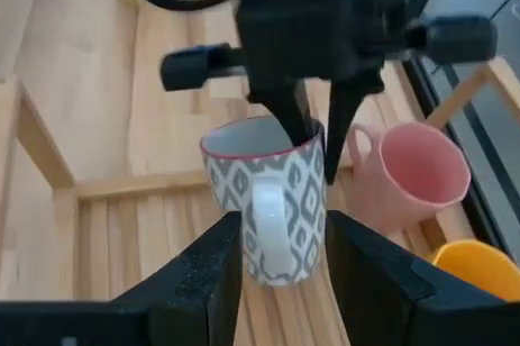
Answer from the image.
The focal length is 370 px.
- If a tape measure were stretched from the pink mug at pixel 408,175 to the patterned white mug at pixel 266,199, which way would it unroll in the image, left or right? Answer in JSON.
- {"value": "left"}
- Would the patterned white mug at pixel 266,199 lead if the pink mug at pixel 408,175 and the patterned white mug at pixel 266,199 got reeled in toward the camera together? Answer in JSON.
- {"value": "yes"}
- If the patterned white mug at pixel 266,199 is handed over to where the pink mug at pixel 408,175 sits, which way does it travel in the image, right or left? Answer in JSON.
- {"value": "right"}
